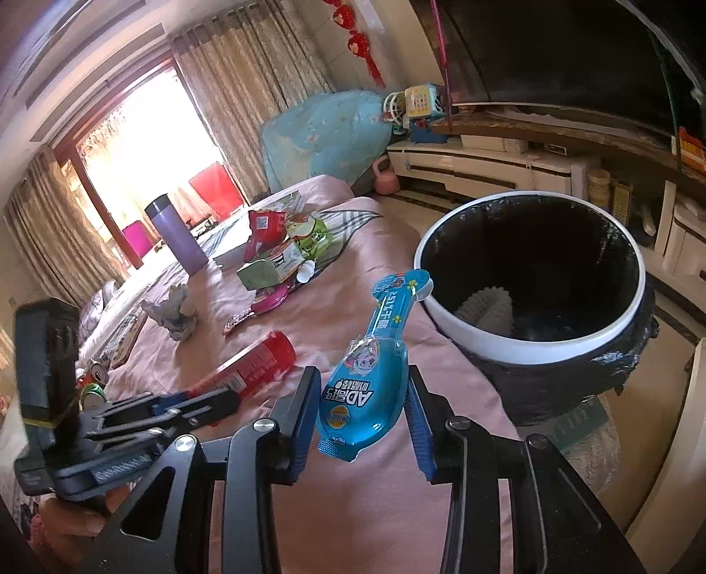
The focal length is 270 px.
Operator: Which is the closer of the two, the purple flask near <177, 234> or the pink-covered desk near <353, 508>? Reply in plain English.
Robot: Measured from the camera, the closer of the purple flask near <177, 234> and the pink-covered desk near <353, 508> is the pink-covered desk.
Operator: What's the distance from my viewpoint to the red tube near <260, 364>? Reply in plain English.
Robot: The photo places the red tube near <260, 364> at a depth of 20.0 cm.
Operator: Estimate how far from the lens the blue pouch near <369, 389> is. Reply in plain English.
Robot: Seen from the camera, the blue pouch near <369, 389> lies at a depth of 10.3 cm.
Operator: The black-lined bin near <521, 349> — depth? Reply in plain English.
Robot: The black-lined bin near <521, 349> appears at a camera distance of 13.2 cm.
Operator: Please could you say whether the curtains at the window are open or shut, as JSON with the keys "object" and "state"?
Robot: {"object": "curtains", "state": "open"}
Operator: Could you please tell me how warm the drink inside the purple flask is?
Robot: I'm sorry, but the temperature of anything inside the flask can't be told from a photo.
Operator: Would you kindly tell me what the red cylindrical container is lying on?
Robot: It is lying on the pink bed cover.
